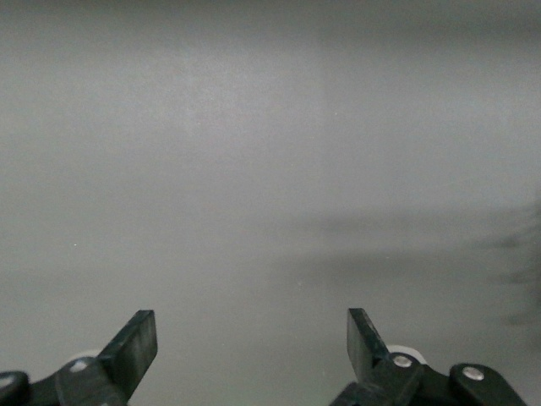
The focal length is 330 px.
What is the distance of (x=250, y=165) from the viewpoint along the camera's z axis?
53.4 centimetres

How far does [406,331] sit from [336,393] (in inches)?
6.78

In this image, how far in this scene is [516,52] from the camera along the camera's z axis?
49.5 centimetres

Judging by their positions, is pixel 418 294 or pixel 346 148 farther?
pixel 418 294

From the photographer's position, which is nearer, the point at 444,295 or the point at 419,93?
the point at 419,93

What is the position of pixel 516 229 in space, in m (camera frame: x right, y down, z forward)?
(0.408, 0.039, 0.545)

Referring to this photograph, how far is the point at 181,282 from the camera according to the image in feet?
1.88

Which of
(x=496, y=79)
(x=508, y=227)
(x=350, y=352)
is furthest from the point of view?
(x=508, y=227)

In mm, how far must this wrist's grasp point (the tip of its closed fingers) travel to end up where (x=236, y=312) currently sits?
438

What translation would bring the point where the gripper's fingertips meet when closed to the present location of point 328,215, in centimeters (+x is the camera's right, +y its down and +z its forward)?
(10.2, -4.8, 38.2)

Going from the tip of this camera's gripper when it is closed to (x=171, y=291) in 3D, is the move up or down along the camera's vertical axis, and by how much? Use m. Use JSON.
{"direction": "down", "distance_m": 0.087}

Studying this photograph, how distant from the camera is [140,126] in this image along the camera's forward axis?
0.53 meters

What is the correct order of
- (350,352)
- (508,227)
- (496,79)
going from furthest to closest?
(508,227) → (496,79) → (350,352)

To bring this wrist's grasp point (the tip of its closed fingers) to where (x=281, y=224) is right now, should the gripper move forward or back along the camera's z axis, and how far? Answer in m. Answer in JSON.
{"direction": "forward", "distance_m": 0.386}

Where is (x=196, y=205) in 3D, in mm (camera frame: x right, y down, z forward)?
(-128, -3, 546)

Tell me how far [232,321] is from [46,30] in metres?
0.56

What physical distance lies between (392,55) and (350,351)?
485 mm

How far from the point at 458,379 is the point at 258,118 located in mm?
473

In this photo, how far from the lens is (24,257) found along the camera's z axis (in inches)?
22.37

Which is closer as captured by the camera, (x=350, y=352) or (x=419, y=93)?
(x=350, y=352)

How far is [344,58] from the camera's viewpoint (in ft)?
1.65

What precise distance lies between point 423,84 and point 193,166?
1.261 ft

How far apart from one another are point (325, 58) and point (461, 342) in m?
0.54

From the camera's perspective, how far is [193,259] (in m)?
0.56

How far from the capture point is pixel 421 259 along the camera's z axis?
55.6 cm

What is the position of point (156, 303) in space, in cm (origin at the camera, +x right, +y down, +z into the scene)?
(-20.6, 17.1, 57.9)

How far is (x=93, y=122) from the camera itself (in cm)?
52.5
